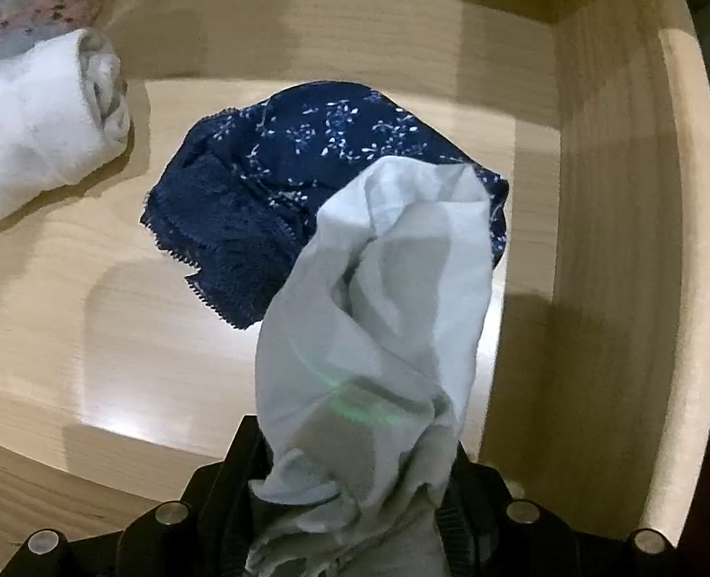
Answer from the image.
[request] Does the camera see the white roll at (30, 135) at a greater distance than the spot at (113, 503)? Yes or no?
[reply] No
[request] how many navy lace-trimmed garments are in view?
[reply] There is one navy lace-trimmed garment.
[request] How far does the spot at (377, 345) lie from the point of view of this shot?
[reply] About 8 centimeters
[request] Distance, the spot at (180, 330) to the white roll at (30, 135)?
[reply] About 8 centimeters
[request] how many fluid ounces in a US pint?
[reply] A US pint is 16 US fluid ounces.
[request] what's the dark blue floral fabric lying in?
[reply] a light wooden drawer
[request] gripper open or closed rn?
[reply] closed on a piece of fabric
